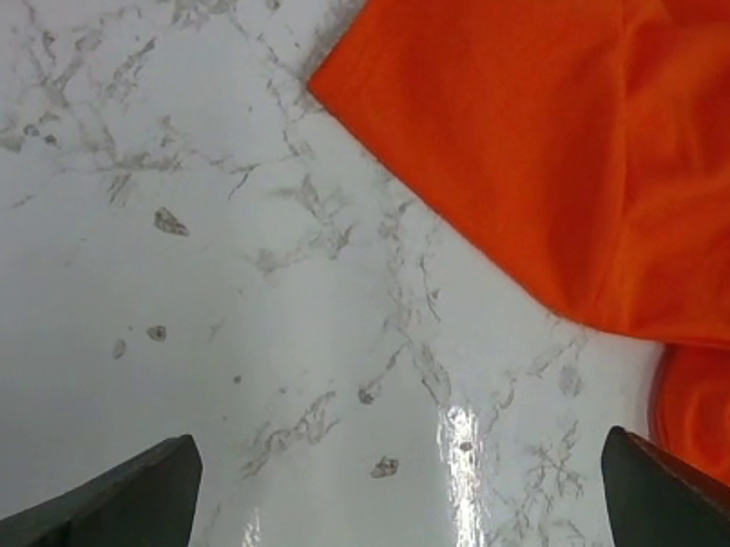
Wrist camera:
> how much to nudge the hand left or right for the orange cloth at <658, 118>
I need it in millimeters.
108 mm right
> how far in front of the tool tip is the orange cloth at <658, 118>, along the approach
I need it in millimeters.
186 mm
